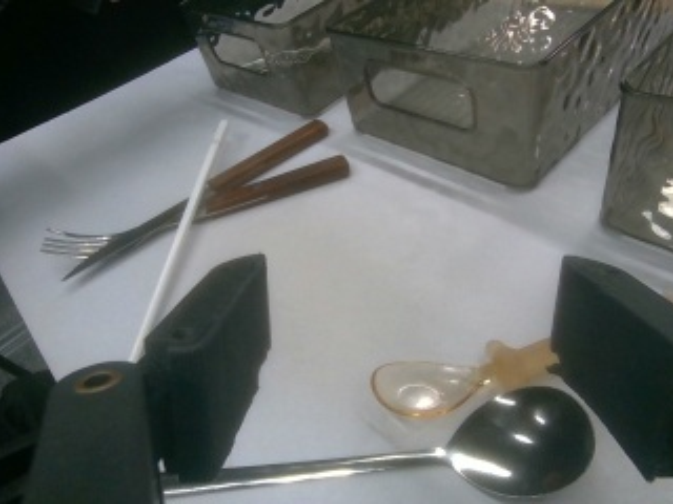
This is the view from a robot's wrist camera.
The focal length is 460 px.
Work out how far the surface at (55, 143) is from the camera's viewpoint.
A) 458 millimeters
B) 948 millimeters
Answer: A
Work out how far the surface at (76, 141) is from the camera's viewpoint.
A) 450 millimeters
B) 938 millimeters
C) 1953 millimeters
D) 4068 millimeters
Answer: A
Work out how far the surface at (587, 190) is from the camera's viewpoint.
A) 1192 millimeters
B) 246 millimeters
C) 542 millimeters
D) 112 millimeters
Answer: B
